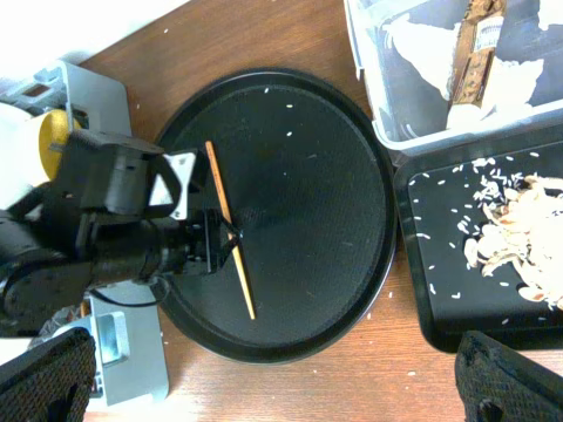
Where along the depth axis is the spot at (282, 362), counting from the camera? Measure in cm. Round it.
44
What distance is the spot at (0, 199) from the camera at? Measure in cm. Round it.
54
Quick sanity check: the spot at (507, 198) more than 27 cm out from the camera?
yes
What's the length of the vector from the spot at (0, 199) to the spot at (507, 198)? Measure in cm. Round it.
65
